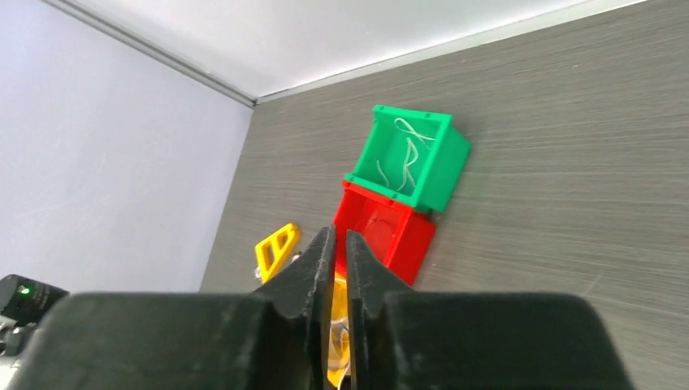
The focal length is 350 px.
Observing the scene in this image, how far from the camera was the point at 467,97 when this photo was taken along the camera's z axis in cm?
51.1

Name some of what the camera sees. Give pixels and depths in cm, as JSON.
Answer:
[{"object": "green bin", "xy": [445, 154], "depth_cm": 44.6}]

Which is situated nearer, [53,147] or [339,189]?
[339,189]

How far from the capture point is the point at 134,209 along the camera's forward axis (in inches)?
35.17

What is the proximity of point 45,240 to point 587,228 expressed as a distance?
101.7 cm

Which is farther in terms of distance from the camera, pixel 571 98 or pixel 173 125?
pixel 173 125

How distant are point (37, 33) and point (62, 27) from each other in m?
0.05

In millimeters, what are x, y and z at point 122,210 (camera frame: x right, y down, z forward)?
(-563, 35, 875)

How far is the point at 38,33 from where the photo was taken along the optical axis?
748 mm

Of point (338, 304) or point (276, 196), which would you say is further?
point (276, 196)

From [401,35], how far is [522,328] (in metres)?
0.64

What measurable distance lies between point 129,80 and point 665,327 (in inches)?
42.11

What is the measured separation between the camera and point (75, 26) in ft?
2.59

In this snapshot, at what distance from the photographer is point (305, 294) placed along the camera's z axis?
7.9 centimetres

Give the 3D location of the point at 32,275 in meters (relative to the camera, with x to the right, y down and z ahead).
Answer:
(-0.696, 0.174, 0.770)

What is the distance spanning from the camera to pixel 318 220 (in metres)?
0.67

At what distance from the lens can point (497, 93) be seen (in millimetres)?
479

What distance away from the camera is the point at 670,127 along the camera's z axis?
0.34 metres
